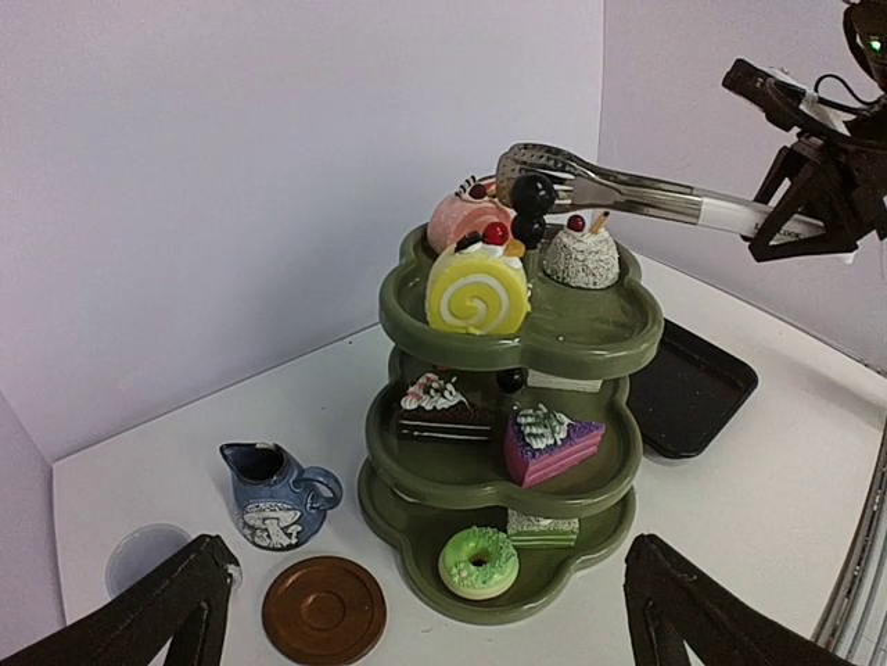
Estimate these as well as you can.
1. Looking from the bottom of the picture upward, is the yellow roll seen later than the purple slice located at (550, 441)?
yes
2. If I add a logo on one half, which half keeps it off the blue pot located at (279, 497), right or left?
right
3. Sliding a ruler held flat across the picture from its bottom edge upward, which of the pink cake or the chocolate slice located at (441, 408) does the ruler reach first?
the chocolate slice
4. Suppose someone nudged the green donut closer to the gripper. In the camera's view, would it shift left or right?
left
